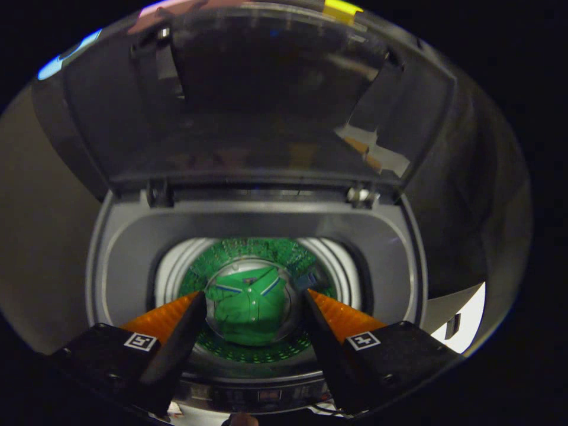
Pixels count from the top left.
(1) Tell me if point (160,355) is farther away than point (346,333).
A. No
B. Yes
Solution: A. No
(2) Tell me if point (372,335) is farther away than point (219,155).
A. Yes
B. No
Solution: B. No
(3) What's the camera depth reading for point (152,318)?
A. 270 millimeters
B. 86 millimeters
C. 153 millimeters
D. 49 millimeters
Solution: B. 86 millimeters
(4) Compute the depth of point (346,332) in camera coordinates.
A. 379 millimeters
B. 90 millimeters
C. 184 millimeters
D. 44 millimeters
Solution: B. 90 millimeters
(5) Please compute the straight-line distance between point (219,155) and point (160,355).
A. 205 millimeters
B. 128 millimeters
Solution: A. 205 millimeters
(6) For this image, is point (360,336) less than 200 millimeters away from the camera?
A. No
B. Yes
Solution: B. Yes
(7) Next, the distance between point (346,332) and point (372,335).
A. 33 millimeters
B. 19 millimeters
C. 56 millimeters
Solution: B. 19 millimeters
